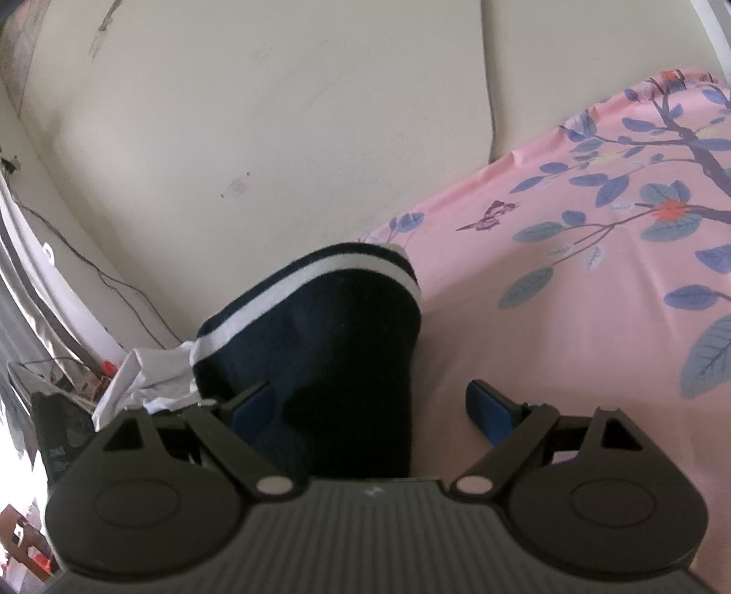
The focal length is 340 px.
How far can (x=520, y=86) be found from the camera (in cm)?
31.1

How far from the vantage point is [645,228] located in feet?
0.485

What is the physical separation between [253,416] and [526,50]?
429mm

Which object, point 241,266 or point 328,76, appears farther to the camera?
point 241,266

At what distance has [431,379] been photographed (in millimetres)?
188

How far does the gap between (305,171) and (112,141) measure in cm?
48.7

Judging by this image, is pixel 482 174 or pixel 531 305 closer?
pixel 531 305

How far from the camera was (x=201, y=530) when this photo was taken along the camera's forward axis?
3.9cm

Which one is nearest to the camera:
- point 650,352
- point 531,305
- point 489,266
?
point 650,352

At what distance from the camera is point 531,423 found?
0.255ft

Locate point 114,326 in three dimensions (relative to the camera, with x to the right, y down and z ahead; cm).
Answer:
(-74.0, 6.9, 74.5)

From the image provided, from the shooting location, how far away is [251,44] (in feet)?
1.139

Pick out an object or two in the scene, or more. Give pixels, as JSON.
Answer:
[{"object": "garment", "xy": [329, 347]}]

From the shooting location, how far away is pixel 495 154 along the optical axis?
1.229 ft

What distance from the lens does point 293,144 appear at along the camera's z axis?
43.8 centimetres

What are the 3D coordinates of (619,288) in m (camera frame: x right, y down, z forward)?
(0.121, -0.006, 0.137)

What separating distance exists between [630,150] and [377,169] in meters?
0.315

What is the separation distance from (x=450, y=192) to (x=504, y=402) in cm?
36.0
